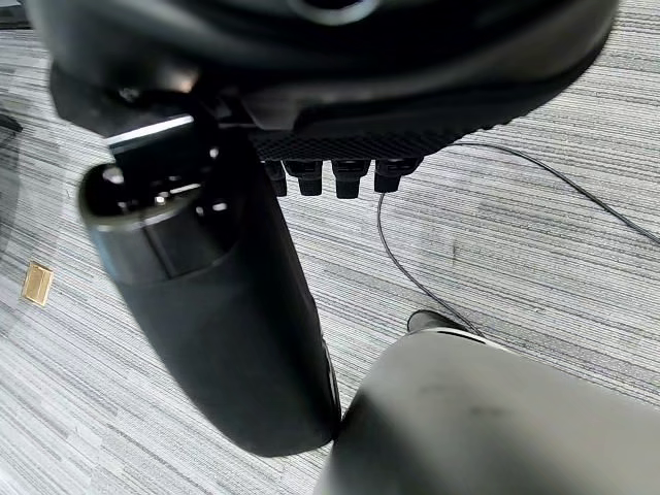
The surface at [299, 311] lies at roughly 6.9 cm from the camera.
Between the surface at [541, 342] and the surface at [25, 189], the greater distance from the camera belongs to the surface at [25, 189].
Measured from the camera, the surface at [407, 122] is 6.2 cm away.
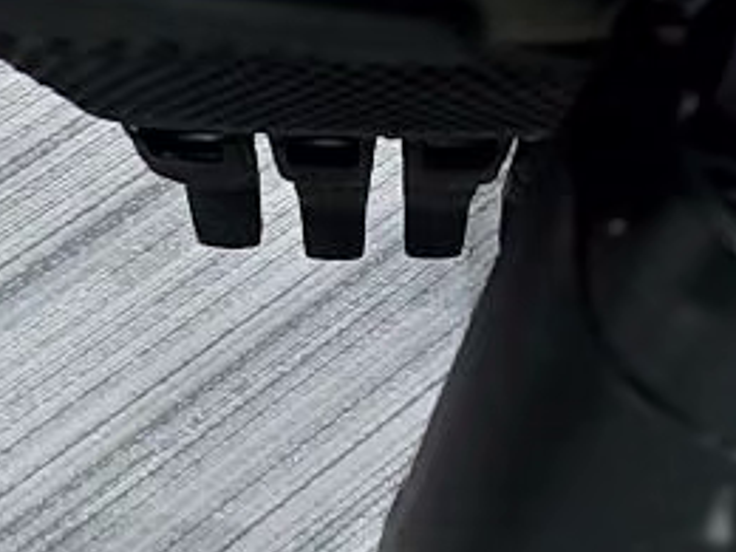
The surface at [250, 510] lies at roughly 57.0 cm from the camera.
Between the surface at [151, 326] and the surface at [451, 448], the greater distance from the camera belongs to the surface at [151, 326].
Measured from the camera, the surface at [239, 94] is 8.3 cm away.
